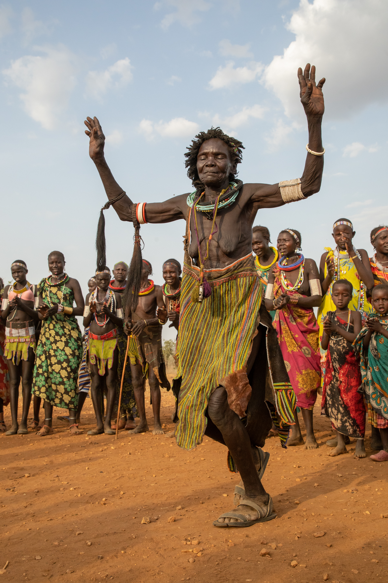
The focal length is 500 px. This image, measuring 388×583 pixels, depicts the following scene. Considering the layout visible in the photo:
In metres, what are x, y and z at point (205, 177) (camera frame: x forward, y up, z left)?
(3.78, 0.86, -0.09)

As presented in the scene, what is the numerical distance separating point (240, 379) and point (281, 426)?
773 mm

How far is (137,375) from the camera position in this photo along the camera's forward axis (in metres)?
7.89

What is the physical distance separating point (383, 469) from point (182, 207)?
10.8 ft

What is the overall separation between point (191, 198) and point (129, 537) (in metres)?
2.48

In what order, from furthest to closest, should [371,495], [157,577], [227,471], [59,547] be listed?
1. [227,471]
2. [371,495]
3. [59,547]
4. [157,577]

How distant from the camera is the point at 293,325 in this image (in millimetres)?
6578

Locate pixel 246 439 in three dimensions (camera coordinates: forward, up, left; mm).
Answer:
(3432, -1011, -358)

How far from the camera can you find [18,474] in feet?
17.6

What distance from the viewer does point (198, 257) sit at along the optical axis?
12.5ft

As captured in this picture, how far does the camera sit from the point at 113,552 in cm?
305

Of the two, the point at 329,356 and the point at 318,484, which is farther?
the point at 329,356

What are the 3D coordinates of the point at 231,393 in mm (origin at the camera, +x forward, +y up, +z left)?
(3412, -694, -259)

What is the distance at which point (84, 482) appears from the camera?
493 centimetres

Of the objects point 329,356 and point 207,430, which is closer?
point 207,430

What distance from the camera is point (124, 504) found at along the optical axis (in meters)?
4.11

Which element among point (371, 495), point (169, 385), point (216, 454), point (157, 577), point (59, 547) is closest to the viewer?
point (157, 577)

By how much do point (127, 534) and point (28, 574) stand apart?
731mm

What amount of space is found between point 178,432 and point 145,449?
3188mm

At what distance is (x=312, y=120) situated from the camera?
3.27 meters

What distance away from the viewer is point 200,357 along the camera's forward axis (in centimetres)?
371

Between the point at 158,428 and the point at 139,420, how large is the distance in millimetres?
1494
